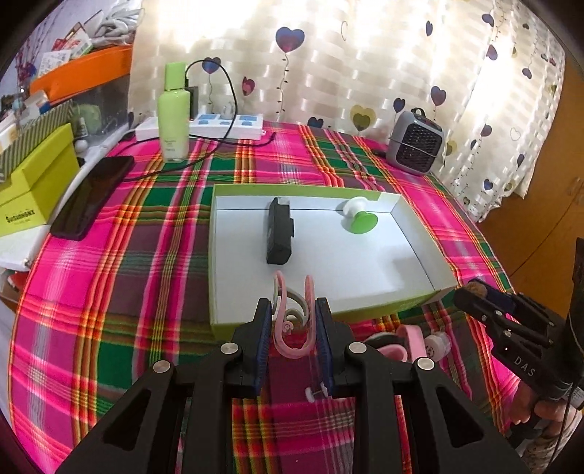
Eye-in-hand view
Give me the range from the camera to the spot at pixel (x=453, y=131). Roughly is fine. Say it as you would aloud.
forty-seven centimetres
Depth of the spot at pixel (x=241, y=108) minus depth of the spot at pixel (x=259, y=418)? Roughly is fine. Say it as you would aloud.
thirty-three centimetres
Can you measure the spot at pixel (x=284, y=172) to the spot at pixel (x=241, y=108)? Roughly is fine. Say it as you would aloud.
twenty-nine centimetres
